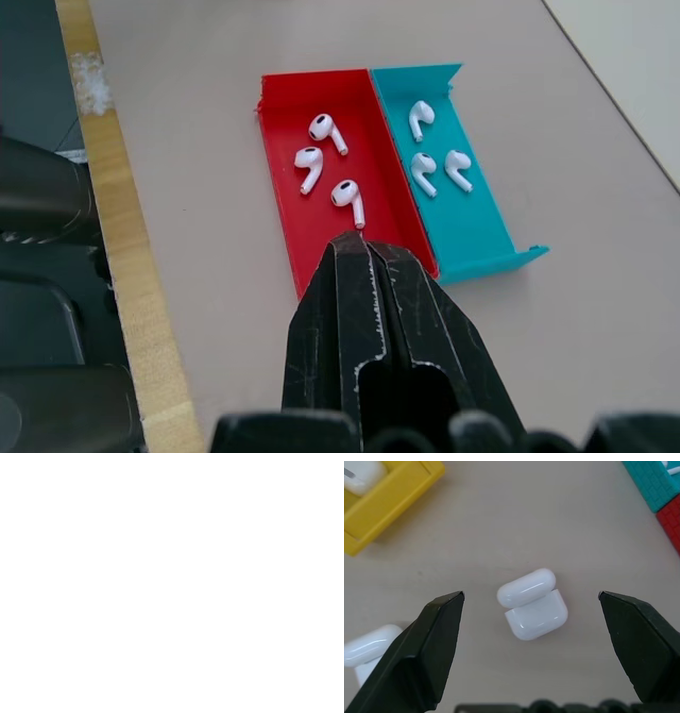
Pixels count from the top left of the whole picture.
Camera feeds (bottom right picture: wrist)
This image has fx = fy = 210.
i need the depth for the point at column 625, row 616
3.2 in
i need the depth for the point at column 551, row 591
6.8 in
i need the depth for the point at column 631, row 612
3.0 in
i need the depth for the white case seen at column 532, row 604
6.7 in
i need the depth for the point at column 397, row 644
2.5 in
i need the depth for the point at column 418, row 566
7.8 in
